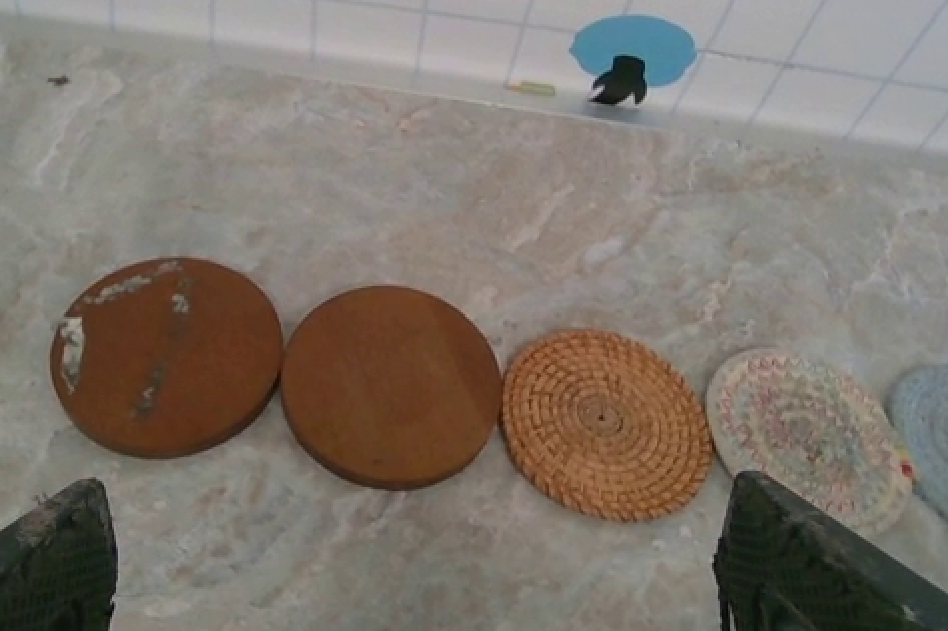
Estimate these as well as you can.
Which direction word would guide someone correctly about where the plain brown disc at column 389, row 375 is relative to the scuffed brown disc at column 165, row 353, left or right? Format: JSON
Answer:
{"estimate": "right"}
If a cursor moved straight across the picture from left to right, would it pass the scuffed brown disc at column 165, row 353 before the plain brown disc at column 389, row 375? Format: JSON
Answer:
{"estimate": "yes"}
